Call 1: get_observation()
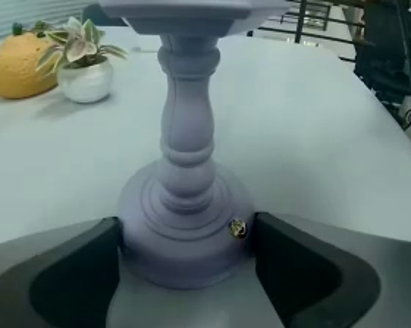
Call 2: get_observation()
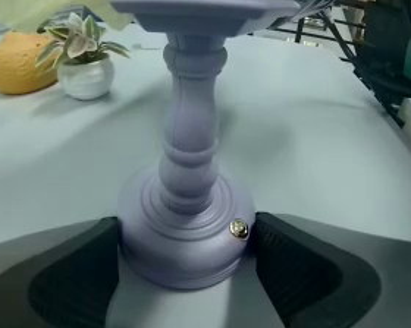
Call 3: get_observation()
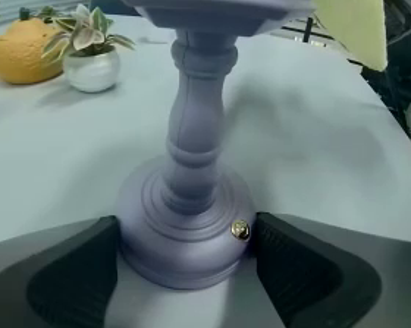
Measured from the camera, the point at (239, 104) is 22 cm away.
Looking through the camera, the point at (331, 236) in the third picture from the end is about 9 cm away.
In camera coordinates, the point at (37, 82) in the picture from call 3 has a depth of 21 cm.
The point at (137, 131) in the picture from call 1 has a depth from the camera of 18 cm.
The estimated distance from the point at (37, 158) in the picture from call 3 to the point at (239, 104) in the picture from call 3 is 19 cm.
